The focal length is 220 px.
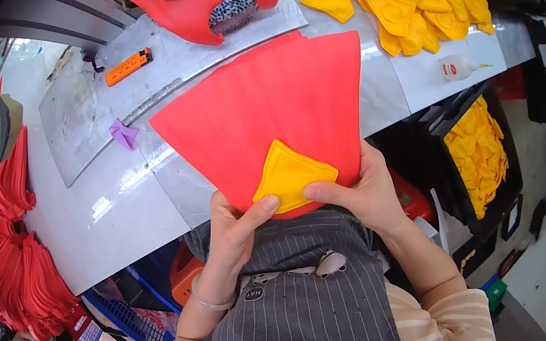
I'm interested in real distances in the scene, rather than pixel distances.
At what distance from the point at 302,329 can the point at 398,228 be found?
15.1 centimetres

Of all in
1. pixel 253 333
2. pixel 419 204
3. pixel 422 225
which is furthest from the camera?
pixel 419 204

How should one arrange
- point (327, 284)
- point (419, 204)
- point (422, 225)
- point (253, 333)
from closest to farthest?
point (253, 333) < point (327, 284) < point (422, 225) < point (419, 204)

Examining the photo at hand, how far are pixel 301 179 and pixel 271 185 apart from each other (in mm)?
29

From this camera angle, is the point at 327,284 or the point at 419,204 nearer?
the point at 327,284

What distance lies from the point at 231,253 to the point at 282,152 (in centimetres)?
11.6

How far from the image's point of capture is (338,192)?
19.8 centimetres

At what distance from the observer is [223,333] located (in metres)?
0.196

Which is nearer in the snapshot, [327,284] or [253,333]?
[253,333]

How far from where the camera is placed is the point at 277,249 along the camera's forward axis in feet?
1.070

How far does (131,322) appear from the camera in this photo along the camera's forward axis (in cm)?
94.9

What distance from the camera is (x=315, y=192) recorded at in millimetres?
200

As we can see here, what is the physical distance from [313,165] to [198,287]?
0.220 meters

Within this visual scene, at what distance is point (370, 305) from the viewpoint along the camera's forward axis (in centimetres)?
17.6

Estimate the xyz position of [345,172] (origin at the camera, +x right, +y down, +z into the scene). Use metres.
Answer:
(0.073, 0.001, 0.215)

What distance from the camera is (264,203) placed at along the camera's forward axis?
0.683ft

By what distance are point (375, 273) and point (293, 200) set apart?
132 millimetres

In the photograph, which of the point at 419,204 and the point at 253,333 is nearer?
the point at 253,333

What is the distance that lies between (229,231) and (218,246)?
34 mm

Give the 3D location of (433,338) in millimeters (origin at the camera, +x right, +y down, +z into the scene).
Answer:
(155, 160, 122)

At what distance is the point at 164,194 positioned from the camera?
0.316 metres

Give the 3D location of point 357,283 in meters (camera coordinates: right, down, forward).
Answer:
(0.091, 0.122, 0.204)

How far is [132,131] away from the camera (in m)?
0.283
